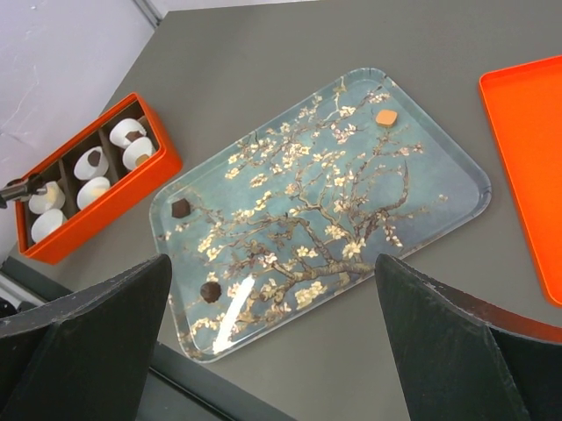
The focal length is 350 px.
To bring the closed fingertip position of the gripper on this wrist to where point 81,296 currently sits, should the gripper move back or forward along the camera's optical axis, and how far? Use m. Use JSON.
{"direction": "back", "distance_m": 0.054}

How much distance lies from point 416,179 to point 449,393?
40.2cm

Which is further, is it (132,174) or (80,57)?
(80,57)

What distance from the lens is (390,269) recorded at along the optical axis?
0.13 meters

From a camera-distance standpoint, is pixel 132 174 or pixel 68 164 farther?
pixel 68 164

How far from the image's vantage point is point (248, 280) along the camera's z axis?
1.568 feet

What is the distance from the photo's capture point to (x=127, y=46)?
89.1 centimetres

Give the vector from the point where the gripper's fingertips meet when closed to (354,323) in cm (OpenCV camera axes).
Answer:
(9.1, 11.1, 26.0)

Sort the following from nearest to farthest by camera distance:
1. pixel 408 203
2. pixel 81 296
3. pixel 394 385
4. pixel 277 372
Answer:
pixel 81 296, pixel 394 385, pixel 277 372, pixel 408 203

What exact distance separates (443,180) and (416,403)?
388 mm

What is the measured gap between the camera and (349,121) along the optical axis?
532 mm

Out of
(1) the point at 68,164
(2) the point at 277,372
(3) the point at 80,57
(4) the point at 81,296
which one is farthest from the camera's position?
(3) the point at 80,57

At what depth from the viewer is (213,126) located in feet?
2.10

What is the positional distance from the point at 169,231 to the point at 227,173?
137 millimetres

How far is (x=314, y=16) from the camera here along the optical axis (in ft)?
2.23

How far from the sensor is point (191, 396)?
0.45 meters

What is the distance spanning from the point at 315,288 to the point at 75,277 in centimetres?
44.5

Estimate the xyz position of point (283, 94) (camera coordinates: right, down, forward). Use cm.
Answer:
(0.4, -21.3, 61.3)

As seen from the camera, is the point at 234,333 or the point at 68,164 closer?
the point at 234,333

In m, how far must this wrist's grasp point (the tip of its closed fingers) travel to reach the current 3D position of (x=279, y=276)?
0.32

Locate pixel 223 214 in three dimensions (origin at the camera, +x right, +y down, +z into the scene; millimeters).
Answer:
(-90, 2, 541)

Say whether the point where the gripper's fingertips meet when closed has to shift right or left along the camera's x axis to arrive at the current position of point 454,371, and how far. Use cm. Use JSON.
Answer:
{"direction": "right", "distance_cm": 4.6}

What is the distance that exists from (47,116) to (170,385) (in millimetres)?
669

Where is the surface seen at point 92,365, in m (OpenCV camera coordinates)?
(-0.048, 0.038, 0.086)

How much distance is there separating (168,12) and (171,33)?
106 mm

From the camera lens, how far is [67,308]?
0.281 ft

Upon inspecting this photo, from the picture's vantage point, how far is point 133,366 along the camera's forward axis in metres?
0.11
